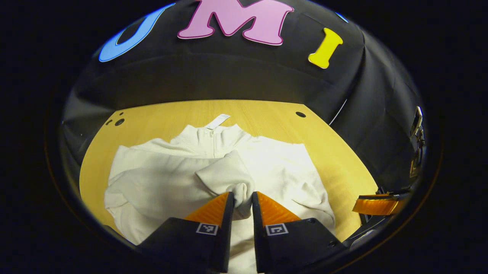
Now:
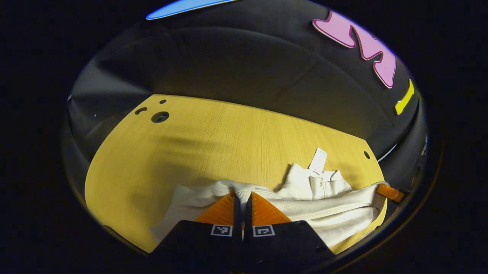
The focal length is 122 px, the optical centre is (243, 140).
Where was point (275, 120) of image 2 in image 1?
[189, 106]
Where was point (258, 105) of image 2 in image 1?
[176, 99]
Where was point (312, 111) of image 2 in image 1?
[215, 91]
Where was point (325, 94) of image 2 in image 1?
[214, 75]
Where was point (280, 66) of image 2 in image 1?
[173, 71]
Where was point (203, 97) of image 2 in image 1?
[144, 104]
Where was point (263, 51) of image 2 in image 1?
[161, 67]
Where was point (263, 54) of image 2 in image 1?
[162, 68]
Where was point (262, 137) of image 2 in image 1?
[175, 117]
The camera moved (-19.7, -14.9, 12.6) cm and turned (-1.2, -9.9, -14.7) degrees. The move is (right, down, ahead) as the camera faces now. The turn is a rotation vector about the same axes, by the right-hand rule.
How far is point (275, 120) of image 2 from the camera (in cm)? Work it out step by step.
Same point in image 1: (189, 106)
Lens distortion: too large to triangulate
Depth by eye ≈ 36.7 cm
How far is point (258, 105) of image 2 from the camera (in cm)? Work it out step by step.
Same point in image 1: (176, 99)
Lens distortion: too large to triangulate
Depth by eye ≈ 36.6 cm
